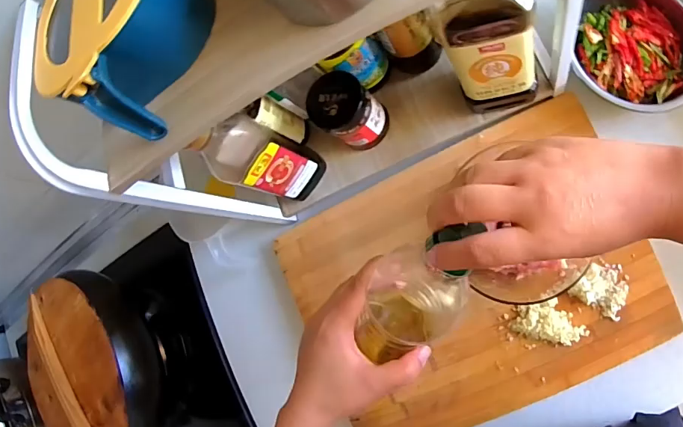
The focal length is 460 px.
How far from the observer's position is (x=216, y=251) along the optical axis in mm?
566

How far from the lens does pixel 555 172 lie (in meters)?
0.224

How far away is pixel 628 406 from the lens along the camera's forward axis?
17.28 inches

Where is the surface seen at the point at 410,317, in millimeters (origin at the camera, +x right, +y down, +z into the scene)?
(47, 73, 316)

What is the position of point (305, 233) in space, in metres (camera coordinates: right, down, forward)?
(-0.047, 0.026, 0.595)

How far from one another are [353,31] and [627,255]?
15.58 inches

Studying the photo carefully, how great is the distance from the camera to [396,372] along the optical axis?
1.068ft

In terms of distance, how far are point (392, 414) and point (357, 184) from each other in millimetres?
291

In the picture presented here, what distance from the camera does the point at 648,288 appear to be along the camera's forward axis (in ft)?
1.407

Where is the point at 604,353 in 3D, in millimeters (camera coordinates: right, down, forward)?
(294, 165, 446)

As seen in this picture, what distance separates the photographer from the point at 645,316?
1.406ft

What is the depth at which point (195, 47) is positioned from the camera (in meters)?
0.308

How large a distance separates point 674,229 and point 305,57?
24.7cm

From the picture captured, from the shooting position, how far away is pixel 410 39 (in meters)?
0.474

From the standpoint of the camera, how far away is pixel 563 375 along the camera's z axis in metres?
0.462
